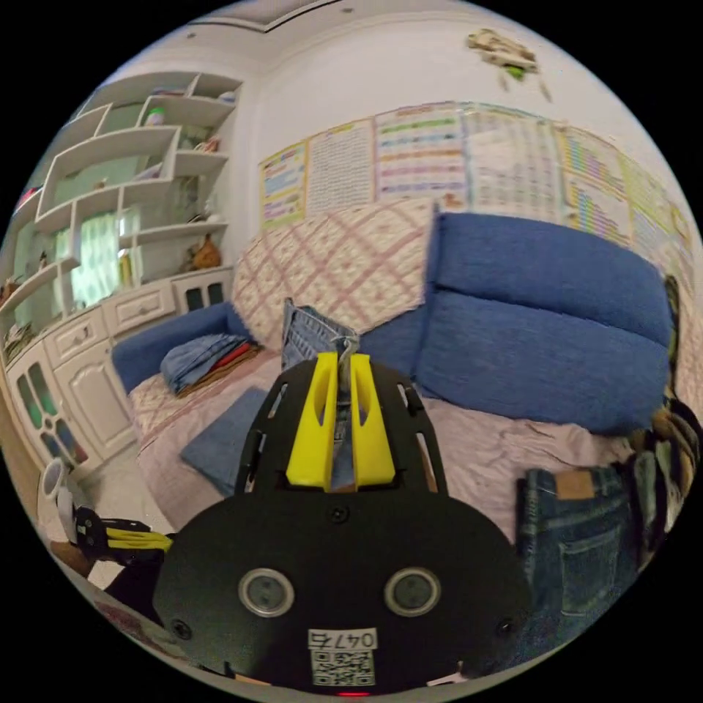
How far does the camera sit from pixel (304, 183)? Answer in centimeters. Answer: Pixel (304, 183) sits about 187.2 cm away.
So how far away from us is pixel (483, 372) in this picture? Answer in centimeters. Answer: 92.8 cm.
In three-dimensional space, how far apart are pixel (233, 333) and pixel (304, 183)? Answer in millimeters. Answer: Looks like 1897 mm.
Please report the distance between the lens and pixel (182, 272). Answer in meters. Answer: It's about 2.277 m away.
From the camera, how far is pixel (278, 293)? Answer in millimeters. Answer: It's roughly 1525 mm from the lens.
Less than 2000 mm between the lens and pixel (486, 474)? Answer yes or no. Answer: yes
